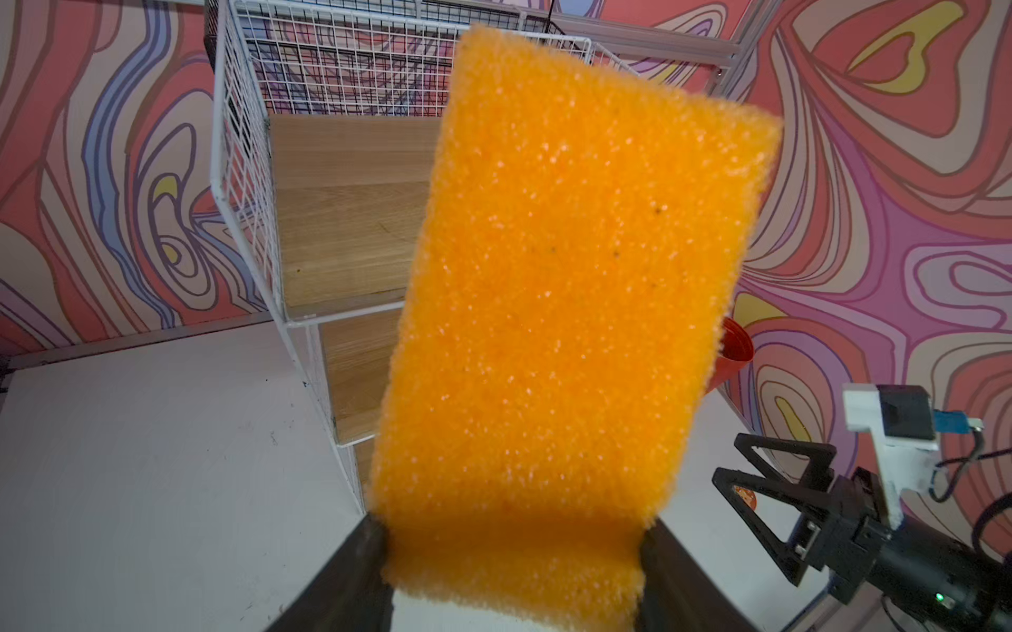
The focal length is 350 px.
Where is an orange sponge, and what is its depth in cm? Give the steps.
Location: (599, 176)
Endpoints: (467, 603), (624, 75)
Apparent span = sqrt((624 - 467)**2 + (603 - 75)**2) = 551 px
True span ~ 10.7 cm
Depth = focal length * true span / apparent span = 350 * 10.7 / 551 = 6.8 cm
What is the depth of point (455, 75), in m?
0.070
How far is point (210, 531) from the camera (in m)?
0.446
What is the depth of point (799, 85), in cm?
58.2
